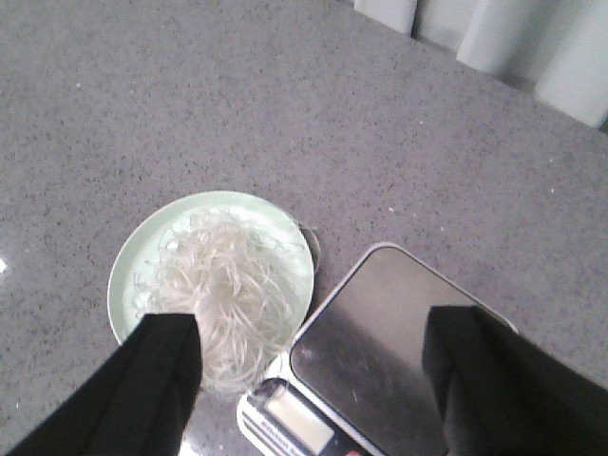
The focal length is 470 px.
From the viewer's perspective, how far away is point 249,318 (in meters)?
0.363

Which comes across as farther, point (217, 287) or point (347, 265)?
point (347, 265)

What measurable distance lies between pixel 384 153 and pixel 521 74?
0.650 ft

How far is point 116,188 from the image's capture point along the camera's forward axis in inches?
19.43

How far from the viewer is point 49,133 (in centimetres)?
53.0

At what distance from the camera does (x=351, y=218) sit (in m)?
0.465

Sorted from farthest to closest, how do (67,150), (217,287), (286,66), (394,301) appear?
1. (286,66)
2. (67,150)
3. (394,301)
4. (217,287)

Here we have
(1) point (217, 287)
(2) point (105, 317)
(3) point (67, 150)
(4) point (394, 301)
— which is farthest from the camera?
(3) point (67, 150)

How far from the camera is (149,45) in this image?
0.587 m

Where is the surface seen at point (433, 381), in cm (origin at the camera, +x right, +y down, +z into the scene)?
(2.9, 3.6, 10.2)

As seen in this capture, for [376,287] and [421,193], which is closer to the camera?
[376,287]

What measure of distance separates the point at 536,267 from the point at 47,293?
458 millimetres

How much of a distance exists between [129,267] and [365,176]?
24.9cm

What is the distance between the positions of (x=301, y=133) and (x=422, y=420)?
0.308 m

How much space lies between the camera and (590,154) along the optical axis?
49.1cm

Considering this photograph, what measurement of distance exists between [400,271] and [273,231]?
127mm

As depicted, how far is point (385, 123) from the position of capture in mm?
518

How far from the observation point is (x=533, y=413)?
0.250 ft

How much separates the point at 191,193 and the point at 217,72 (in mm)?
167

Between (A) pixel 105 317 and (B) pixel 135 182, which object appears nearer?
(A) pixel 105 317

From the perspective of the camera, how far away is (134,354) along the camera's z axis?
90 millimetres

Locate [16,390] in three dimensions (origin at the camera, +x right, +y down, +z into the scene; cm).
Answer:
(-24.4, 14.9, 40.5)

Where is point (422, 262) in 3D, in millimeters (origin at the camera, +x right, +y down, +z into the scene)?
(104, 39, 403)
